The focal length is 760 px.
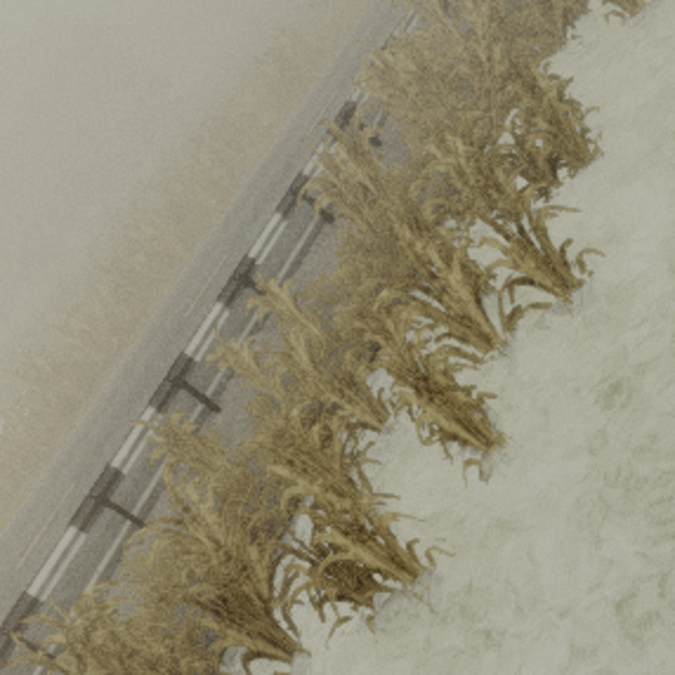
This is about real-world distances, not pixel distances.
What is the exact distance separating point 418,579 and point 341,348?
401 cm

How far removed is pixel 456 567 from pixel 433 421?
4.79 ft

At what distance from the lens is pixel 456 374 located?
28.3 feet

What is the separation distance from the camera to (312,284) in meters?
10.4

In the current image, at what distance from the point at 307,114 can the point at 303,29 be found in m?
16.9

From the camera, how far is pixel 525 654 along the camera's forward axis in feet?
18.0

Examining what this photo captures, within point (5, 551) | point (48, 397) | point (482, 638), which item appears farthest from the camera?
point (48, 397)

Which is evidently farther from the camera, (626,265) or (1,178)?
(1,178)

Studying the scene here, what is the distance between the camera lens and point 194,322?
48.9ft

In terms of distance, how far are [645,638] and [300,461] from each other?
315cm

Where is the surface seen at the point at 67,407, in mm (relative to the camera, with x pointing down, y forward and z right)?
(1919, 20115, -7363)

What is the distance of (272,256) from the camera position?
1398cm

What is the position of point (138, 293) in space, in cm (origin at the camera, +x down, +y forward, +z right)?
(-126, 2246, -603)

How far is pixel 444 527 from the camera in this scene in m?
7.07

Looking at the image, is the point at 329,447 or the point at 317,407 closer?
the point at 329,447

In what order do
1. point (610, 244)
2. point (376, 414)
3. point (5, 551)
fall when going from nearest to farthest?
1. point (376, 414)
2. point (610, 244)
3. point (5, 551)

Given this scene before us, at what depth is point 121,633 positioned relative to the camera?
6.86 m

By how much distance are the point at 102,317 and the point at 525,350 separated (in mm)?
17147

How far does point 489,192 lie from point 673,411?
11.3ft

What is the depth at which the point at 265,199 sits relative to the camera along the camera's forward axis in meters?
17.4

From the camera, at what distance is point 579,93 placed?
11145mm

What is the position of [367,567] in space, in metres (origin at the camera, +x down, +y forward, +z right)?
(1.84, 5.93, 0.22)

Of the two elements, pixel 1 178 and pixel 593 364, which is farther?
pixel 1 178
